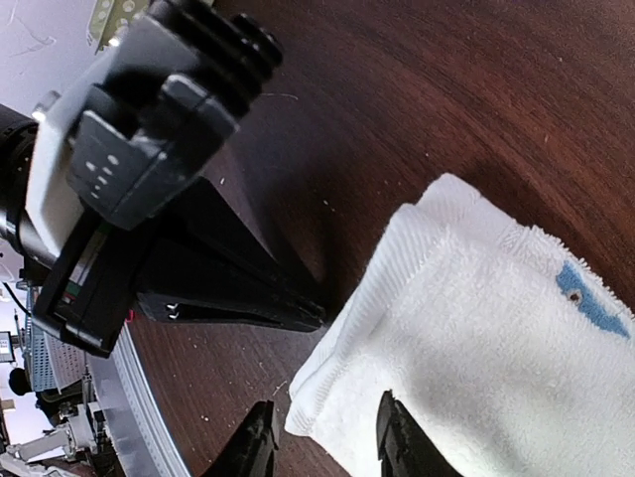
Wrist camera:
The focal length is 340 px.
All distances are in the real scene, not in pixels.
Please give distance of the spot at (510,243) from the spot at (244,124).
The distance from the spot at (510,243) to the spot at (244,124) is 6.3 inches.

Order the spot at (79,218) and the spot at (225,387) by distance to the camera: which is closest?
Weighing the spot at (79,218) against the spot at (225,387) for camera distance, the nearer is the spot at (79,218).

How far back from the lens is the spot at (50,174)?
From the viewpoint of this photo, the spot at (50,174) is 2.1 inches away.

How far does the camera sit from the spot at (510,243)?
The depth of the spot at (510,243) is 3.6 inches.

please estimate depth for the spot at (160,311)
The z-distance from the camera to the spot at (160,311) is 5.0 inches.

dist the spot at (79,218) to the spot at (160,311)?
As the crow flies, the spot at (79,218) to the spot at (160,311) is 2.1 inches.

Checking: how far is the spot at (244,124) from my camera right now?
The camera is separated from the spot at (244,124) by 7.6 inches.

